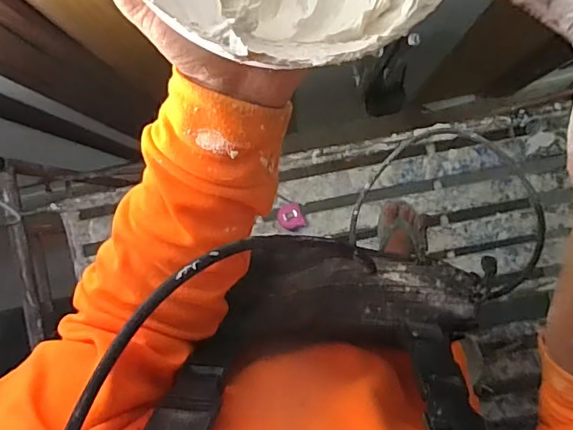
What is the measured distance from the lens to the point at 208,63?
0.863 ft

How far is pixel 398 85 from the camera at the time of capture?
2120 millimetres

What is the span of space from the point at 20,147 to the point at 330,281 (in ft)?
4.655

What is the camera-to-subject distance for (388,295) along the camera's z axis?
0.407 metres

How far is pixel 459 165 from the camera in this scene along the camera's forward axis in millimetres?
1346

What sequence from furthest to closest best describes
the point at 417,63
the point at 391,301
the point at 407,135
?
1. the point at 417,63
2. the point at 407,135
3. the point at 391,301

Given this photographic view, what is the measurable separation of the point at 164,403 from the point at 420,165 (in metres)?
1.153

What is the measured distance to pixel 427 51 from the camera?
191.5 cm

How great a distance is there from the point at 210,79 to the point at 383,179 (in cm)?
112.8

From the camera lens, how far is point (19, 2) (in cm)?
92.9

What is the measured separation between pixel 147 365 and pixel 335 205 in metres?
1.067

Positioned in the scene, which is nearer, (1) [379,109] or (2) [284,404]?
(2) [284,404]

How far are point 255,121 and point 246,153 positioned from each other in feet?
0.065

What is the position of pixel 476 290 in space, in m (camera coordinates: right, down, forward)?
(0.152, 0.061, 0.409)

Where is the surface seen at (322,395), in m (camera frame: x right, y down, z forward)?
(0.026, 0.129, 0.364)

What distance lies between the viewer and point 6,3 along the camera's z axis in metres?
0.919

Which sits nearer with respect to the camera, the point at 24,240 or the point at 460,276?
the point at 460,276

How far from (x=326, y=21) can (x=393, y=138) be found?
113.8 cm

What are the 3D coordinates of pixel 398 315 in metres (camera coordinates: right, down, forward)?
(0.088, 0.079, 0.402)

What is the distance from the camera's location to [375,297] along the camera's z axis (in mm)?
407

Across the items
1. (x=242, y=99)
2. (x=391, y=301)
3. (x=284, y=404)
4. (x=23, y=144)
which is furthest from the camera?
(x=23, y=144)

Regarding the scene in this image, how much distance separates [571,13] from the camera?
9.03 inches
